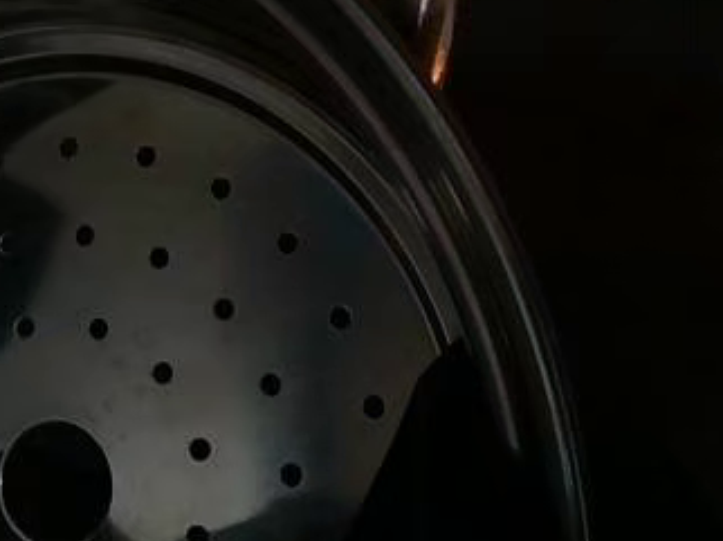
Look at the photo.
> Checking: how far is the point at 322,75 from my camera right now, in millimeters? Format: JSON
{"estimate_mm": 94}
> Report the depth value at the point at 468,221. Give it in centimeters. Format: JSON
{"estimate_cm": 7.7}
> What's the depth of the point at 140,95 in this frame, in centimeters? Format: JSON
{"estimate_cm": 17.1}
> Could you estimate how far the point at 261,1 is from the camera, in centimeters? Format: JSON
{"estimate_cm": 9.6}
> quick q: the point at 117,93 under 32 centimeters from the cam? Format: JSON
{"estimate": true}
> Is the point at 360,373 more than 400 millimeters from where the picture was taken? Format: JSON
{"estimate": false}
